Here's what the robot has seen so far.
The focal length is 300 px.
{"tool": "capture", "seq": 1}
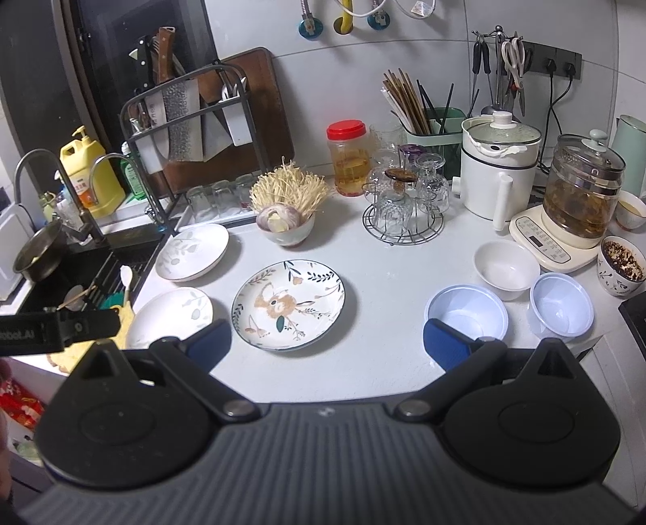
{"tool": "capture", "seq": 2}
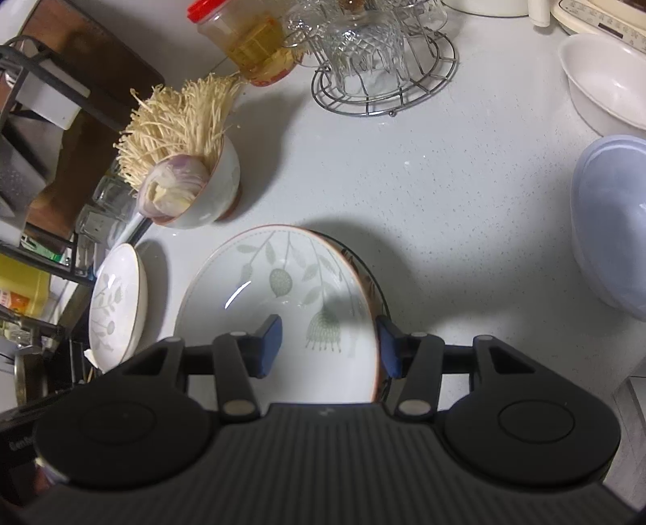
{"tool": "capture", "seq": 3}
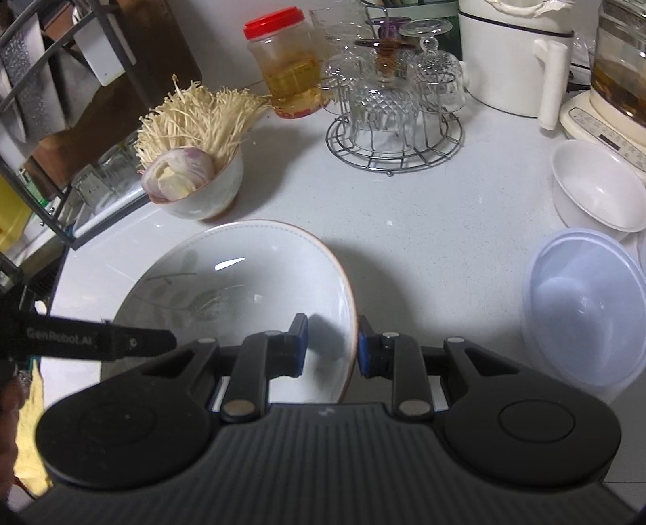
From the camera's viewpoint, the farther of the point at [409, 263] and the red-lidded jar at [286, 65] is the red-lidded jar at [286, 65].
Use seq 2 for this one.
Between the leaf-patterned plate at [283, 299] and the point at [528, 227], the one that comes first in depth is the point at [528, 227].
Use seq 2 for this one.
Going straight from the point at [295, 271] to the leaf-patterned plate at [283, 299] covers 0.027m.
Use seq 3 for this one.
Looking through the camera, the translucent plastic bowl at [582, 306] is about 0.170m away.
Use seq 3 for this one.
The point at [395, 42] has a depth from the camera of 0.210m.
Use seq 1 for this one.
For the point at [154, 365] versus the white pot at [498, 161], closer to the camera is the point at [154, 365].
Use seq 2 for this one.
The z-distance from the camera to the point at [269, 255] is 0.223m.
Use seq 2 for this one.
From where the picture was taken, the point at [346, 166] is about 0.259m away.
